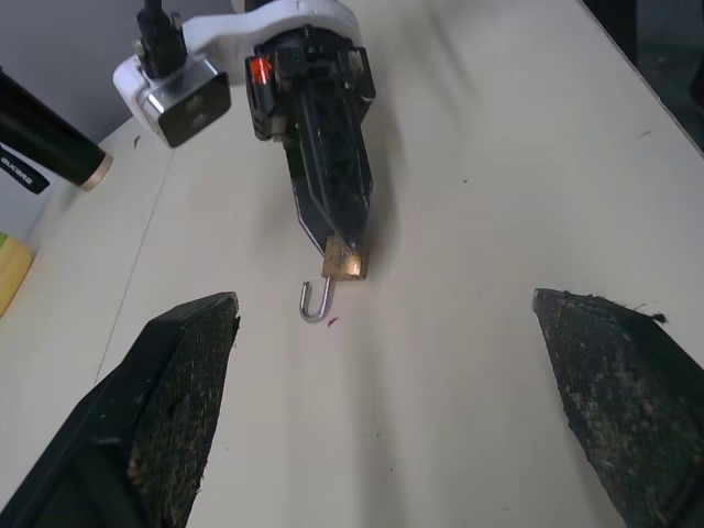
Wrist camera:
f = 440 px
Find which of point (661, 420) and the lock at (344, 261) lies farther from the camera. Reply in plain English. Farther: the lock at (344, 261)
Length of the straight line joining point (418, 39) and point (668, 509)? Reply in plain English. 31.4 centimetres
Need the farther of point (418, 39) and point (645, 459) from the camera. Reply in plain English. I think point (418, 39).
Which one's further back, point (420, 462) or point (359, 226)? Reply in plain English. Point (359, 226) is more distant.
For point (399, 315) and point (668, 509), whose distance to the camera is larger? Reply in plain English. Looks like point (399, 315).
